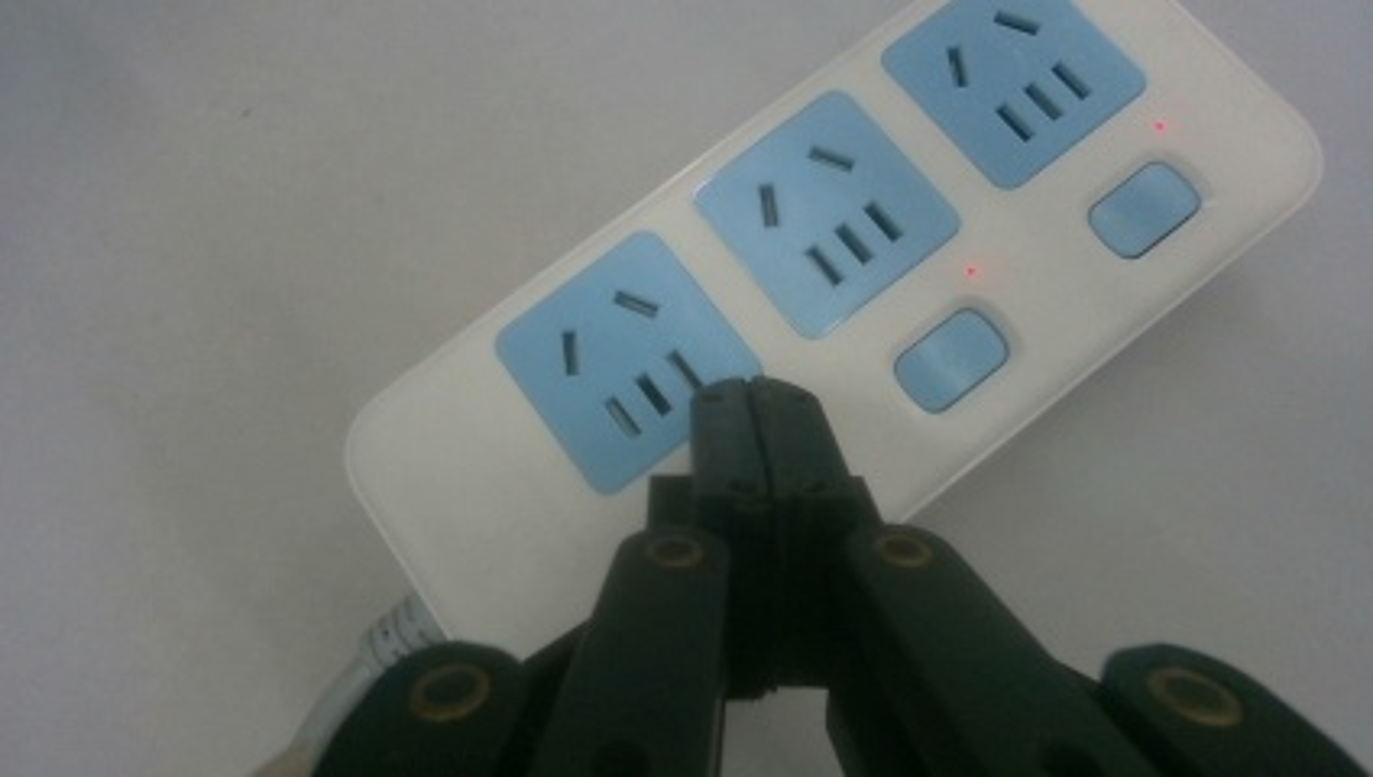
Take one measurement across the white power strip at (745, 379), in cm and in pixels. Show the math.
Physical size ≈ 16.3 cm
Edge pixels: (434, 607), (1214, 39)
Apparent size = √((1214 − 434)² + (607 − 39)²) = 965 px
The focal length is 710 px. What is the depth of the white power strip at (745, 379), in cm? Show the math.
Distance from the camera = focal length × physical size ÷ apparent size = 710 × 16.3 ÷ 965 = 12.0 cm
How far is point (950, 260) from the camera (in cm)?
11.6
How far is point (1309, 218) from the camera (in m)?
0.14
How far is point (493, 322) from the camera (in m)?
0.12
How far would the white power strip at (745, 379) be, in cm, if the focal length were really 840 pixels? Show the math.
Distance from the camera = focal length × physical size ÷ apparent size = 840 × 16.3 ÷ 965 = 14.2 cm
